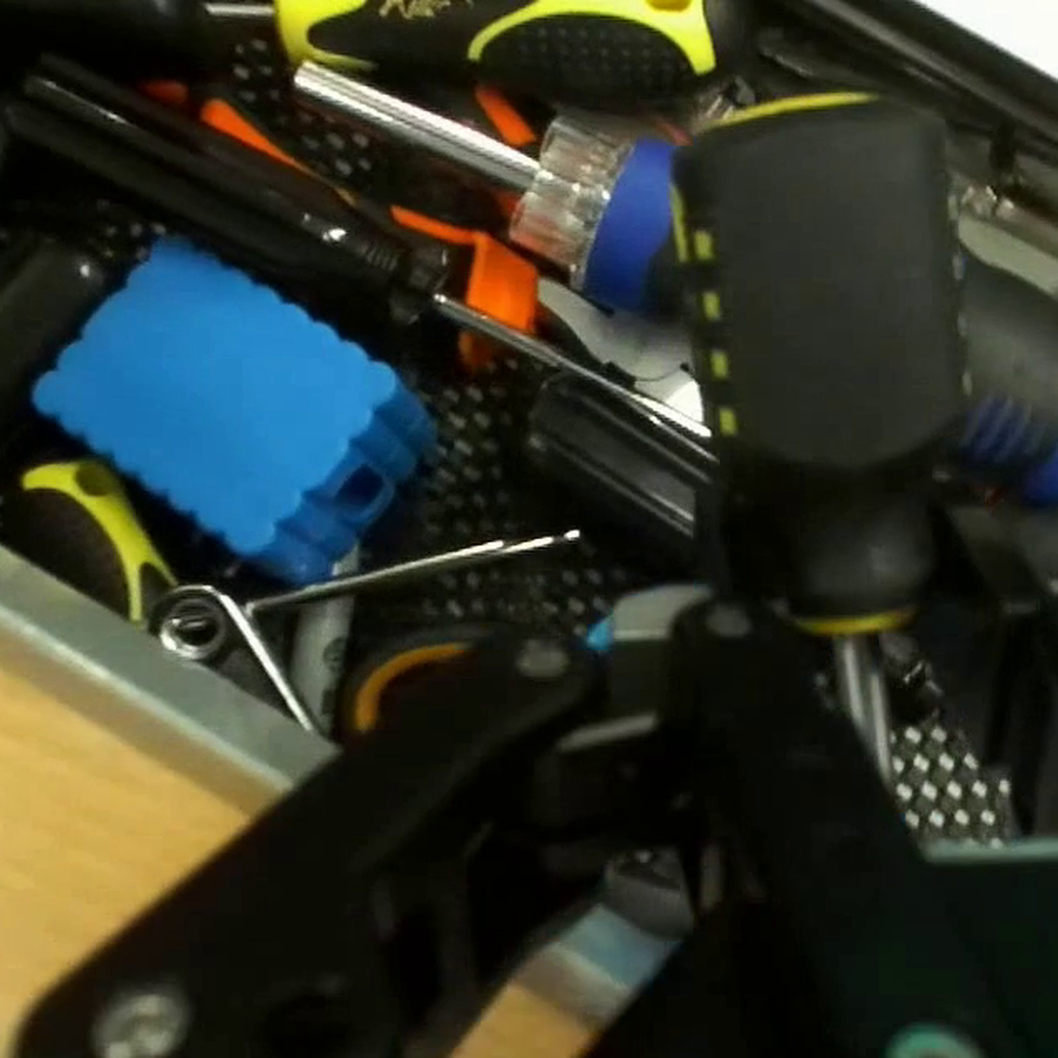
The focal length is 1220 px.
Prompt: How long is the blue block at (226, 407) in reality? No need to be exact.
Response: 8 centimetres

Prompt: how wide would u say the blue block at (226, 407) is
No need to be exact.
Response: 6 centimetres

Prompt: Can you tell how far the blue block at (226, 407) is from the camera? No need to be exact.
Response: 29 centimetres

